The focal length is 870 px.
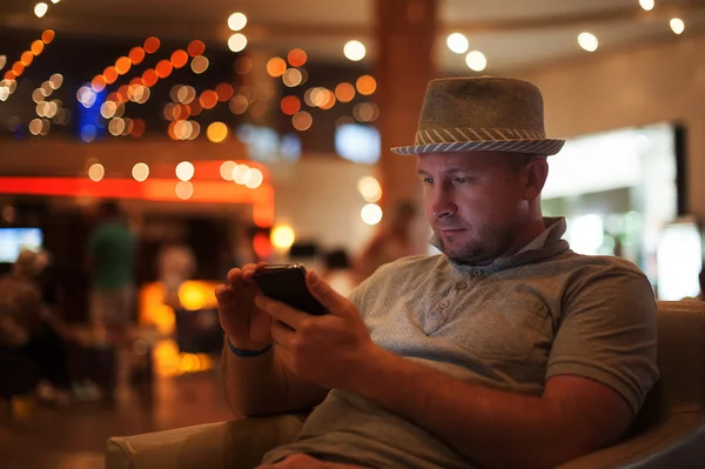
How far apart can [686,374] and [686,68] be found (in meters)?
8.88

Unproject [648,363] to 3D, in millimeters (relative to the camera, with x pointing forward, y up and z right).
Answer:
(1434, -214, 490)

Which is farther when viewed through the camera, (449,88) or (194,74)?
(194,74)

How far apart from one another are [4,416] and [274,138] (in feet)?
23.2

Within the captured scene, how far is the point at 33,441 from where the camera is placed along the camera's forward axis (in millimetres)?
4832

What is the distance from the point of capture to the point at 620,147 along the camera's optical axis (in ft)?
34.7

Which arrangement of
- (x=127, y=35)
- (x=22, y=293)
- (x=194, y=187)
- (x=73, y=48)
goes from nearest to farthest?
(x=73, y=48)
(x=22, y=293)
(x=127, y=35)
(x=194, y=187)

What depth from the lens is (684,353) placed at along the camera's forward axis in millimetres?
1631

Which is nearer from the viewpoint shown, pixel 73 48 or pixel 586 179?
pixel 73 48

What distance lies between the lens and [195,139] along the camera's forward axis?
38.7 ft

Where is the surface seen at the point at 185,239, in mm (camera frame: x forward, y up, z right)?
(12461, -68, -2412)

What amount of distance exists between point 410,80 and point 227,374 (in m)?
5.22

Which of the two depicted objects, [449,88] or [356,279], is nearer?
[449,88]

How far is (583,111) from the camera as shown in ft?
36.2

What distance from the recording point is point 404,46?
6.77 metres

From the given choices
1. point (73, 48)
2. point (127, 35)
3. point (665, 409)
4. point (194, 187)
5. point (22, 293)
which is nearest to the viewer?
point (665, 409)

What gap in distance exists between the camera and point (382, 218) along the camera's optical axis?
270 inches

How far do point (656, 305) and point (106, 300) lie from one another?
606 centimetres

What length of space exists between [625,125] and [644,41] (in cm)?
102

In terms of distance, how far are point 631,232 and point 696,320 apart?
914cm

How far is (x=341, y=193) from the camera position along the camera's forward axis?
42.0ft

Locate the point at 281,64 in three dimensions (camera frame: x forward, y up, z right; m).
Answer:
(11.73, 2.31, -0.96)

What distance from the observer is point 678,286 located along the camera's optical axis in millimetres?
9156
